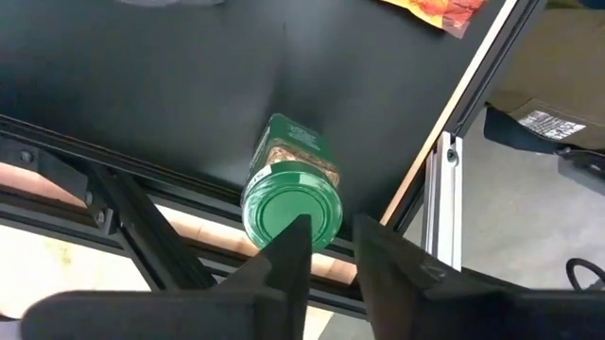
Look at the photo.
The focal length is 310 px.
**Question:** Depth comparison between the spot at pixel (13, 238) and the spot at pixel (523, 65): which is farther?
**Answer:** Probably the spot at pixel (523, 65).

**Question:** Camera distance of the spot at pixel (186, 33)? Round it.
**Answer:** 20 centimetres, roughly.

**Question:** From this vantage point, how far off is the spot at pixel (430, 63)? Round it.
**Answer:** Around 22 centimetres.

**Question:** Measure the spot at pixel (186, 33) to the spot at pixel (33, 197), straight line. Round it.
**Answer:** That's roughly 17 centimetres.

